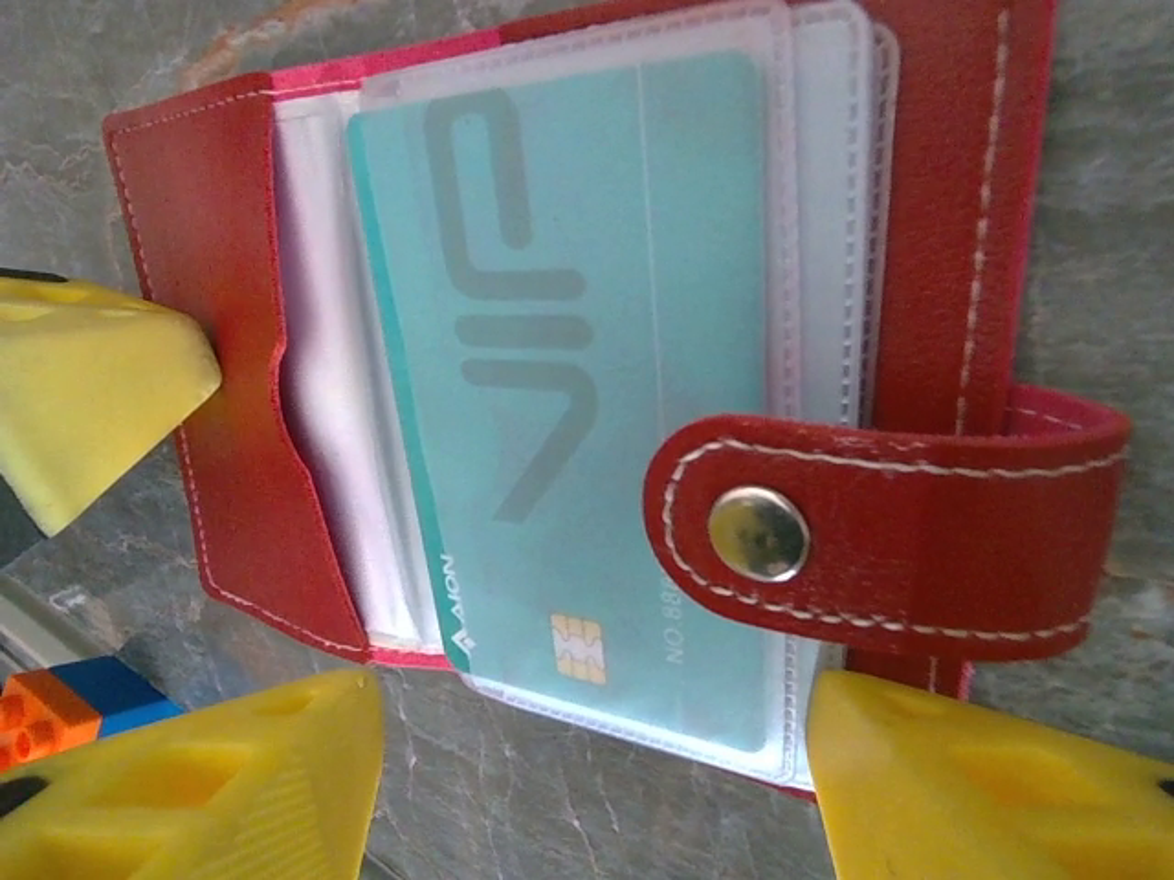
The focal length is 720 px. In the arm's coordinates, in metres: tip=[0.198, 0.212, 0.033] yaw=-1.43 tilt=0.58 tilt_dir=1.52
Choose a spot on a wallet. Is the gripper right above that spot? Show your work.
Wallet: pixel (841, 475)
Spot straight below the gripper: (629, 668)
Gap right in the image ≈ 0.027 m
Gap up in the image ≈ 0.040 m
Image right, in the arm's axes = (cos(yaw), sin(yaw)) = (cos(-1.43), sin(-1.43)) = (0.140, -0.990)
Image up, in the arm's axes = (-sin(yaw), cos(yaw)) = (0.990, 0.140)
Move = gap right × image right + gap up × image up = 0.027 × (0.140, -0.990) + 0.040 × (0.990, 0.140) = (0.043, -0.021) m
New position = tip + move = (0.198, 0.212) + (0.043, -0.021) = (0.241, 0.191) m
Distance to move = √(0.043² + (-0.021)²) = 0.048 m
Lined up (within 0.02 m)? 0.048 ≥ 0.02, so no
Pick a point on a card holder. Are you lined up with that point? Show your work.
Card holder: pixel (956, 255)
Spot straight below the gripper: (629, 668)
Gap right in the image ≈ 0.031 m
Gap up in the image ≈ 0.058 m
Image right, in the arm's axes = (cos(yaw), sin(yaw)) = (cos(-1.43), sin(-1.43)) = (0.140, -0.990)
Image up, in the arm's axes = (-sin(yaw), cos(yaw)) = (0.990, 0.140)
Move = gap right × image right + gap up × image up = 0.031 × (0.140, -0.990) + 0.058 × (0.990, 0.140) = (0.062, -0.023) m
New position = tip + move = (0.198, 0.212) + (0.062, -0.023) = (0.260, 0.189) m
Distance to move = √(0.062² + (-0.023)²) = 0.066 m
Lined up (within 0.02 m)? 0.066 ≥ 0.02, so no
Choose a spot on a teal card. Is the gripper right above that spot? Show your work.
Teal card: pixel (564, 230)
Spot straight below the gripper: (629, 668)
Gap right in the image ≈ -0.009 m
Gap up in the image ≈ 0.060 m
Image right, in the arm's axes = (cos(yaw), sin(yaw)) = (cos(-1.43), sin(-1.43)) = (0.140, -0.990)
Image up, in the arm's axes = (-sin(yaw), cos(yaw)) = (0.990, 0.140)
Move = gap right × image right + gap up × image up = -0.009 × (0.140, -0.990) + 0.060 × (0.990, 0.140) = (0.058, 0.017) m
New position = tip + move = (0.198, 0.212) + (0.058, 0.017) = (0.256, 0.229) m
Distance to move = √(0.058² + 0.017²) = 0.060 m
Lined up (within 0.02 m)? 0.060 ≥ 0.02, so no
